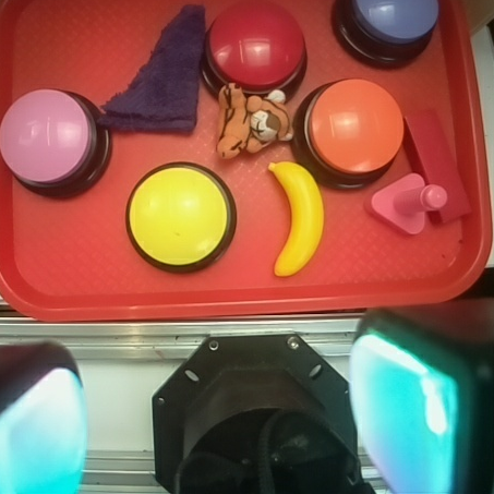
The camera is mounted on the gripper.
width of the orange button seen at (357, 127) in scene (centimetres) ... 7.6
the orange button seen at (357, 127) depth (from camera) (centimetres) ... 25.9
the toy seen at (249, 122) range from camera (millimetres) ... 266
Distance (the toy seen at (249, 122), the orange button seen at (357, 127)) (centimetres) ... 7.9
